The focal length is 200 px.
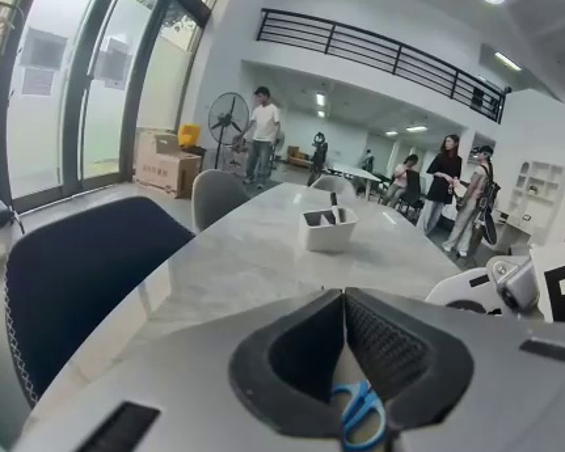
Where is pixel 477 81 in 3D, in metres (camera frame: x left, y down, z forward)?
(-4.077, -3.032, 2.144)

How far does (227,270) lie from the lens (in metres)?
0.354

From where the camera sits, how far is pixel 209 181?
0.683 meters

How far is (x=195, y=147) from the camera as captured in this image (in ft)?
9.684

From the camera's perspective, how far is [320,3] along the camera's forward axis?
246.3 centimetres

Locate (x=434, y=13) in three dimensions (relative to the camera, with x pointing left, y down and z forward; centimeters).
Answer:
(-297.7, -454.5, 184.4)

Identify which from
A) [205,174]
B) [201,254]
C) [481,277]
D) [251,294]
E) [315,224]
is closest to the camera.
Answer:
[481,277]

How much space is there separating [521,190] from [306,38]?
5256 millimetres

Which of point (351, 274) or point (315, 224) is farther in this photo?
point (315, 224)

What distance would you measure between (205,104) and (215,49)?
0.925 m

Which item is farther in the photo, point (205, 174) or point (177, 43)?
point (177, 43)

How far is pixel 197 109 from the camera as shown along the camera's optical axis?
9.243 ft

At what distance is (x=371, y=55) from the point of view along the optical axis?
2.699 m

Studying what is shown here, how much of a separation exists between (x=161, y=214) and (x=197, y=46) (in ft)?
11.843

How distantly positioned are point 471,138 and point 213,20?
18.024 feet

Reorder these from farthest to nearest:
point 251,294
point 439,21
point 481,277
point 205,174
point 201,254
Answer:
point 439,21 > point 205,174 > point 201,254 > point 251,294 > point 481,277

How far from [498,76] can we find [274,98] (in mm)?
7018

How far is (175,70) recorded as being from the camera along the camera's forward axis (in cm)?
235.5

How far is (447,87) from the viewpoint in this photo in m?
2.487

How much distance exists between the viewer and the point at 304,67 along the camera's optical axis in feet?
9.866

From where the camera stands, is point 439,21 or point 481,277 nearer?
point 481,277

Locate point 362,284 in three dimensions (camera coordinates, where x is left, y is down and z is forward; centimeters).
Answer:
(-14.9, 12.0, 36.4)

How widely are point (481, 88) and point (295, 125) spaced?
18.088 feet
